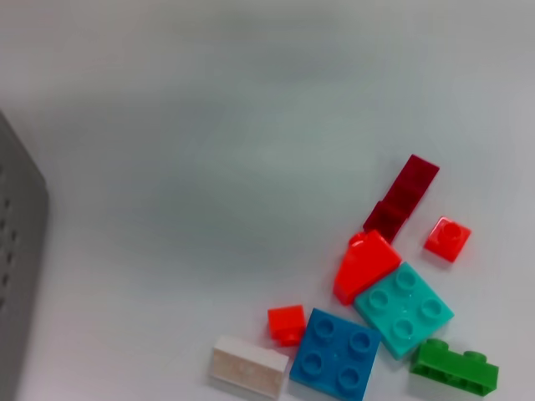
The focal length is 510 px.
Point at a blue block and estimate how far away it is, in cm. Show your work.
Location: (334, 362)
Endpoints: (300, 344), (370, 370)
Size in the image = √((370 − 300)² + (370 − 344)²) = 75 px
Real size ≈ 3.0 cm
Depth = focal length × real size / size in the image = 510 × 3.0 / 75 = 20.4 cm
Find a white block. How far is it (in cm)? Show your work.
Location: (247, 368)
Endpoints: (212, 353), (283, 379)
Size in the image = √((283 − 212)² + (379 − 353)²) = 76 px
Real size ≈ 3.1 cm
Depth = focal length × real size / size in the image = 510 × 3.1 / 76 = 20.8 cm
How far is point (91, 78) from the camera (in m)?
0.31
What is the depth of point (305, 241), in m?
0.25
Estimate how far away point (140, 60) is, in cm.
31.5
